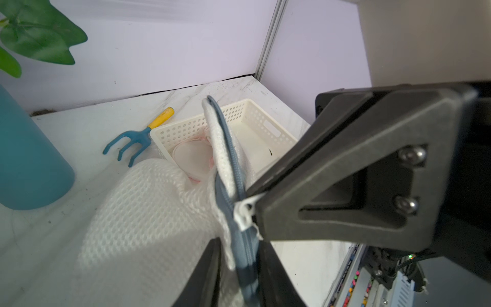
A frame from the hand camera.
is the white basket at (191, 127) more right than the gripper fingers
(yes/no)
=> No
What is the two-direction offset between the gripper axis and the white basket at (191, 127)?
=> Left 136 millimetres / down 68 millimetres
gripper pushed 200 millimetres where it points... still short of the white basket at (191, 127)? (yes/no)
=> Yes
